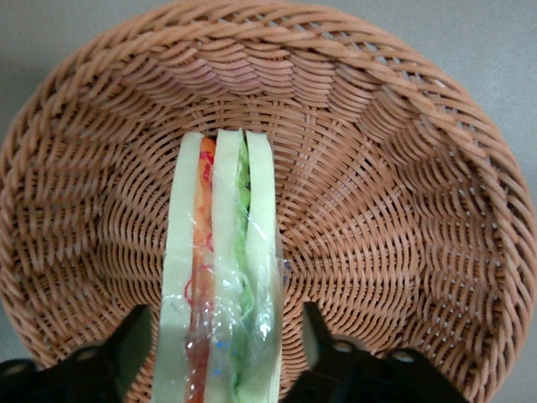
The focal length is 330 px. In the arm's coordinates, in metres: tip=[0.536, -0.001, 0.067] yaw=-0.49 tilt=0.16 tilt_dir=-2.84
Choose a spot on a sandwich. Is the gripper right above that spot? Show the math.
Sandwich: pixel (220, 278)
Spot straight below the gripper: (246, 310)
Offset right in the picture ≈ -0.007 m
Offset up in the picture ≈ 0.028 m
Picture right, in the arm's axes = (cos(yaw), sin(yaw)) = (cos(-0.49), sin(-0.49)) = (0.882, -0.471)
Picture up, in the arm's axes = (-sin(yaw), cos(yaw)) = (0.471, 0.882)
Move = offset right · picture right + offset up · picture up = -0.007 · (0.882, -0.471) + 0.028 · (0.471, 0.882) = (0.007, 0.028) m
New position = tip + move = (0.536, -0.001) + (0.007, 0.028) = (0.543, 0.027) m
Length of the move = √(0.007² + 0.028²) = 0.029 m
Lined up (within 0.02 m)? 0.029 ≥ 0.02, so no
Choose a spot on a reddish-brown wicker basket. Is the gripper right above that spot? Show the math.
Reddish-brown wicker basket: pixel (404, 192)
Spot straight below the gripper: (246, 310)
Offset right in the picture ≈ 0.085 m
Offset up in the picture ≈ 0.050 m
Picture right, in the arm's axes = (cos(yaw), sin(yaw)) = (cos(-0.49), sin(-0.49)) = (0.882, -0.471)
Picture up, in the arm's axes = (-sin(yaw), cos(yaw)) = (0.471, 0.882)
Move = offset right · picture right + offset up · picture up = 0.085 · (0.882, -0.471) + 0.050 · (0.471, 0.882) = (0.099, 0.004) m
New position = tip + move = (0.536, -0.001) + (0.099, 0.004) = (0.635, 0.003) m
Length of the move = √(0.099² + 0.004²) = 0.099 m
Lined up (within 0.02 m)? 0.099 ≥ 0.02, so no
